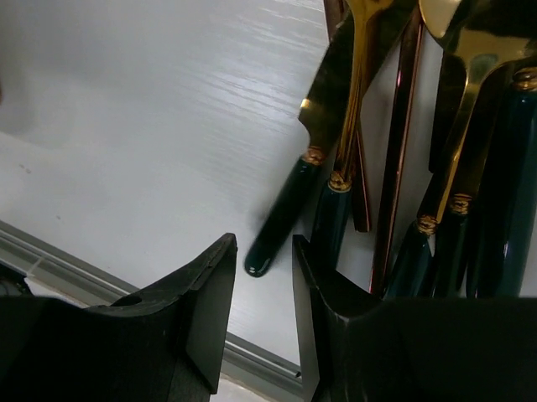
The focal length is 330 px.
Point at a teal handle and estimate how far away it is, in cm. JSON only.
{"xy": [295, 193], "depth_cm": 13.5}
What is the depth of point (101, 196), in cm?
19.9
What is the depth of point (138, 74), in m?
0.135
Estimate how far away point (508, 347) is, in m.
0.031
